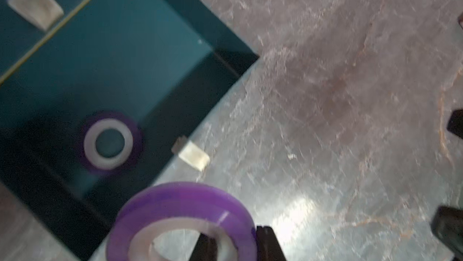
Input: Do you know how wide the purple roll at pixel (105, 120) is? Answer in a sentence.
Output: In reality, the purple roll at pixel (105, 120) is 54 mm wide.
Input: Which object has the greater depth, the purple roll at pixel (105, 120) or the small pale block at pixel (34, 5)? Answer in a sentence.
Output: Ranking the purple roll at pixel (105, 120) and the small pale block at pixel (34, 5) by depth, the farther comes out as the purple roll.
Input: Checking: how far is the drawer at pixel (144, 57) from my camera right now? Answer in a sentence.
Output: Along the camera's viewing axis, the drawer at pixel (144, 57) is 243 mm out.
